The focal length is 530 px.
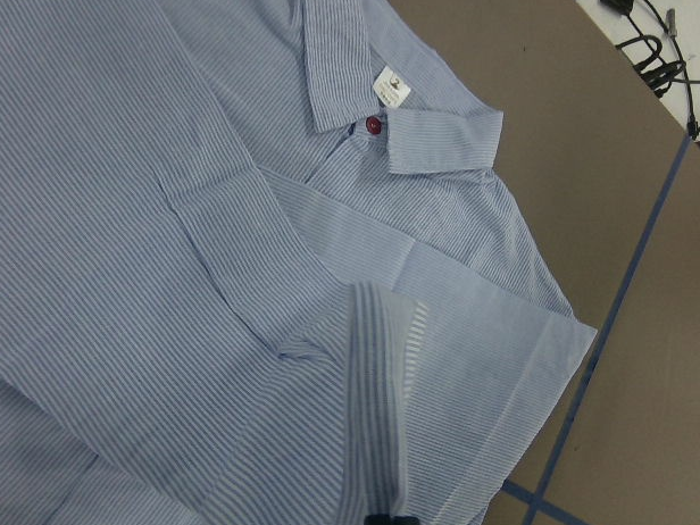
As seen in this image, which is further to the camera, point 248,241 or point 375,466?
point 248,241

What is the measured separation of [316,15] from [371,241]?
15.0 cm

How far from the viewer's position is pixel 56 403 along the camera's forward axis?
0.813 feet

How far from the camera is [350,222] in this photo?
1.137ft

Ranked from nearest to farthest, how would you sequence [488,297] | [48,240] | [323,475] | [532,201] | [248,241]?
[323,475]
[48,240]
[248,241]
[488,297]
[532,201]

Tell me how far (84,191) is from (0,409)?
0.375 feet

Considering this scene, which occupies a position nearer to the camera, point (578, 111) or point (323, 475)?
point (323, 475)

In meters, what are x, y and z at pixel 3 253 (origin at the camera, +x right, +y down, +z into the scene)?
(-0.165, -0.004, 0.253)

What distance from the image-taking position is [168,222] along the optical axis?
288 millimetres

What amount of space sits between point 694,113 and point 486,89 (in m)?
0.467

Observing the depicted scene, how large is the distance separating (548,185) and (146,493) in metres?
0.364

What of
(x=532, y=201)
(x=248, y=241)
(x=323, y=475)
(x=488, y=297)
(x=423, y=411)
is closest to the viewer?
(x=323, y=475)

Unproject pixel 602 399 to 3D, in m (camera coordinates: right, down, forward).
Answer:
(0.221, 0.120, 0.459)

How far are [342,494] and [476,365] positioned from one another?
24.6 cm

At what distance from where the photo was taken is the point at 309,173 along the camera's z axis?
1.101ft

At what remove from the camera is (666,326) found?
50.1cm

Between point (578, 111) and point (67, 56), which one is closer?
point (67, 56)

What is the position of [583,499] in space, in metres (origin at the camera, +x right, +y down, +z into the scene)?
(0.198, 0.201, 0.446)

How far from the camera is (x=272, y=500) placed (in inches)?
8.47

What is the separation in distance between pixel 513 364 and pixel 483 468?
8.0 centimetres

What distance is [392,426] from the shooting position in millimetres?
157

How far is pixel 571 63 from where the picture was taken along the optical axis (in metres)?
0.447

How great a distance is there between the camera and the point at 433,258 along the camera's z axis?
376 millimetres
